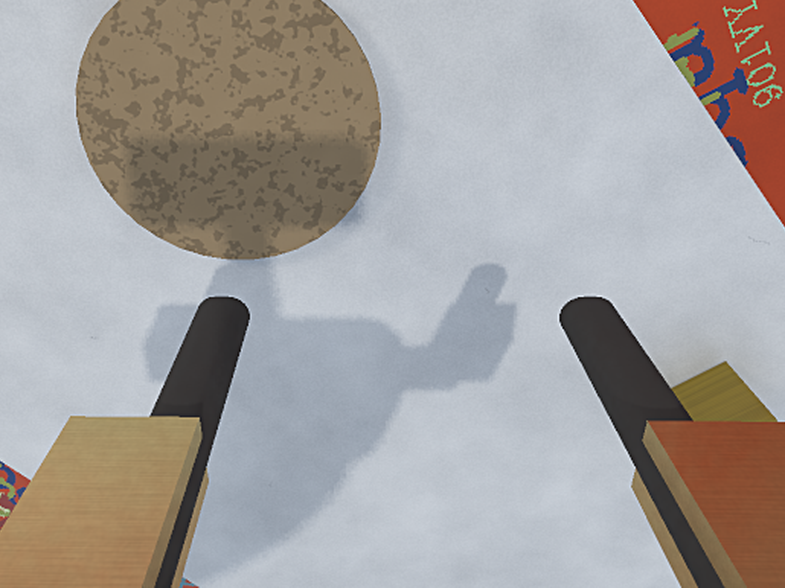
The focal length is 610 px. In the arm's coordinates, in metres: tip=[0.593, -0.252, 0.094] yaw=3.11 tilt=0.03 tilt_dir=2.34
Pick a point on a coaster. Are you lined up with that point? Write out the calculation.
Coaster: pixel (229, 111)
Spot straight below the gripper: (387, 208)
Error right in the picture ~ -0.049 m
Error up in the picture ~ 0.036 m
Picture right, in the arm's axes = (cos(yaw), sin(yaw)) = (cos(3.11), sin(3.11)) = (-1.000, 0.032)
Picture up, in the arm's axes = (-sin(yaw), cos(yaw)) = (-0.032, -1.000)
Move = error right * picture right + error up * picture up = -0.049 * (-1.000, 0.032) + 0.036 * (-0.032, -1.000) = (0.048, -0.038) m
New position = tip + move = (0.593, -0.252) + (0.048, -0.038) = (0.641, -0.290) m
Distance to move = sqrt(0.048**2 + (-0.038)**2) = 0.061 m
Lined up (within 0.02 m)? 0.061 >= 0.02, so no
